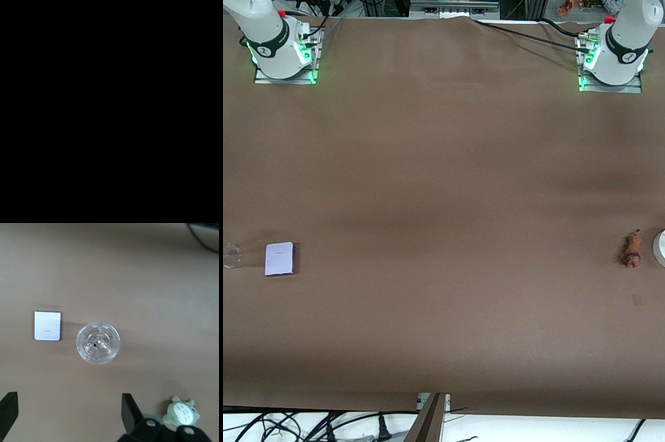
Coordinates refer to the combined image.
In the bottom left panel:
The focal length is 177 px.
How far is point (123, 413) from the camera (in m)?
0.138
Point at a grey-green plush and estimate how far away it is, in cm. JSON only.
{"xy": [182, 411], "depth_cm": 53.9}
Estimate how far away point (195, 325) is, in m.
0.555
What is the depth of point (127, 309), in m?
0.539
